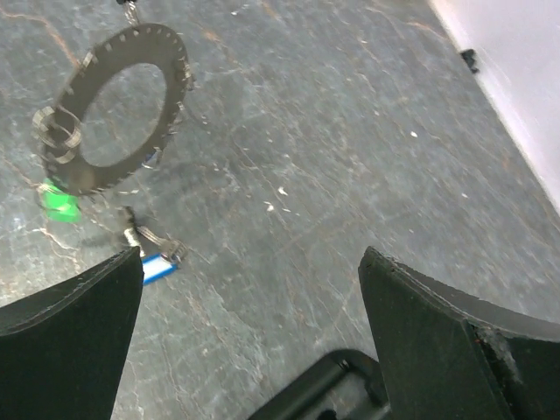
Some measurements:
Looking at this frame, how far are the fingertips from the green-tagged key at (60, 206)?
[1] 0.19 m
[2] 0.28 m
[2]
